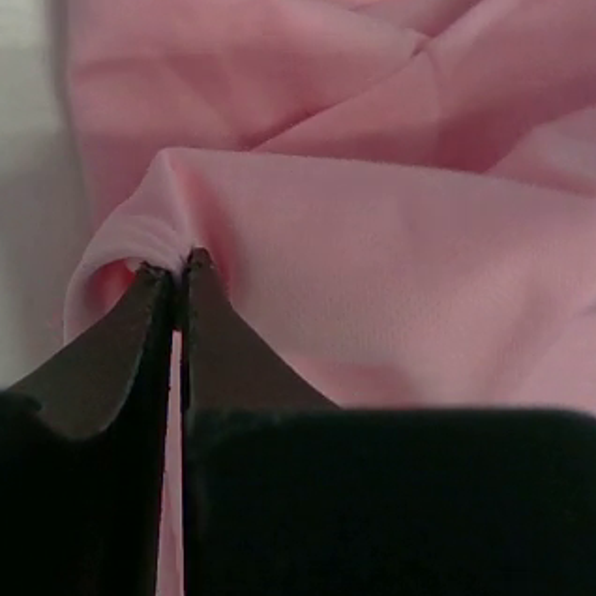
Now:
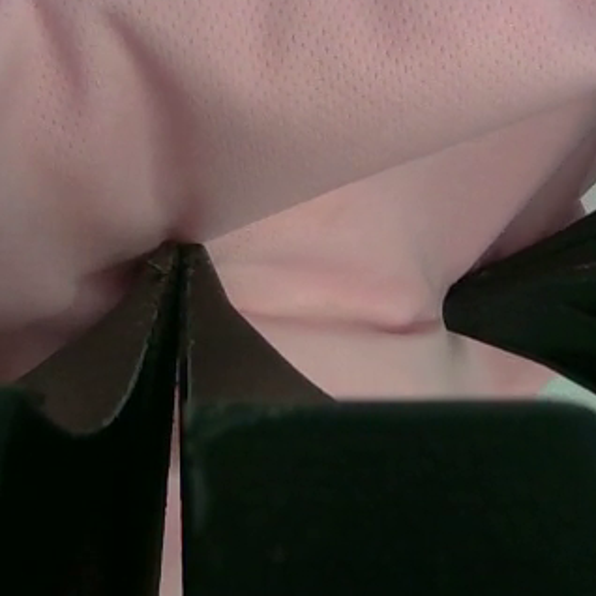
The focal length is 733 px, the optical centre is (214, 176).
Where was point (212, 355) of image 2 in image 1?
on the gripper
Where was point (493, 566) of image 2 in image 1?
on the gripper
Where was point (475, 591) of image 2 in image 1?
on the gripper
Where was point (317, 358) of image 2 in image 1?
out of view
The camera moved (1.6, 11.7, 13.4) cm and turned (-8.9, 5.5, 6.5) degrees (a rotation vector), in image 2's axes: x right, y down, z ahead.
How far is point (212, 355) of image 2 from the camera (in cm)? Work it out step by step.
Match in image 1: it moves with the camera, so can't triangulate
Depth by eye: about 9.3 cm
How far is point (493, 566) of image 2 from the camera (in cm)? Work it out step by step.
Match in image 1: it moves with the camera, so can't triangulate
Depth by eye: about 3.0 cm
